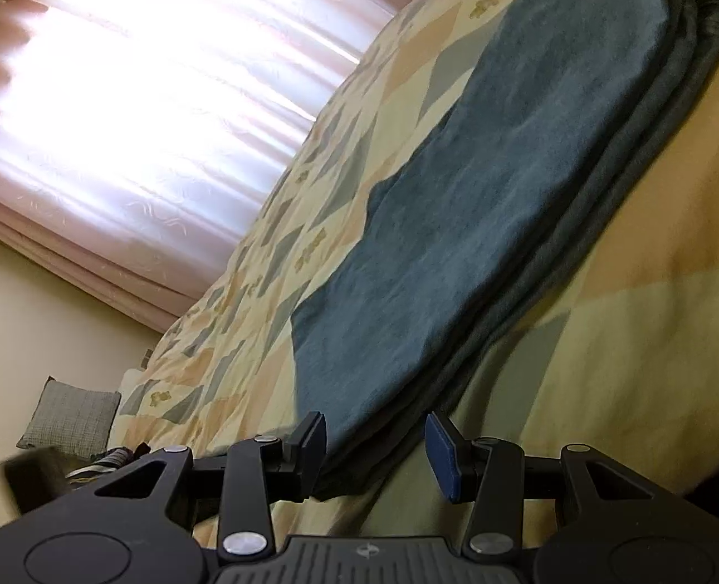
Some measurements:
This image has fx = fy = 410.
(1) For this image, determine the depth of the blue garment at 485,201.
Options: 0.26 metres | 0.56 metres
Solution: 0.26 metres
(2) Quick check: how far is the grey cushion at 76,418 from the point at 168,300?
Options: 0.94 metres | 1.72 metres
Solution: 0.94 metres
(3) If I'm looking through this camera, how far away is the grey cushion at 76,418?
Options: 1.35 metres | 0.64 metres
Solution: 1.35 metres
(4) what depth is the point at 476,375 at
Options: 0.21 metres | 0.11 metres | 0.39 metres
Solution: 0.21 metres
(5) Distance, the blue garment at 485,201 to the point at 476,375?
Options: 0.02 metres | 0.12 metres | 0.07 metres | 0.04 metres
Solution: 0.12 metres
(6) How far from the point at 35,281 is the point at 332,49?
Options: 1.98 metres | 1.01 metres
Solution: 1.98 metres
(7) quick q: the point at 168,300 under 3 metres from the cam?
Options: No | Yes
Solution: Yes
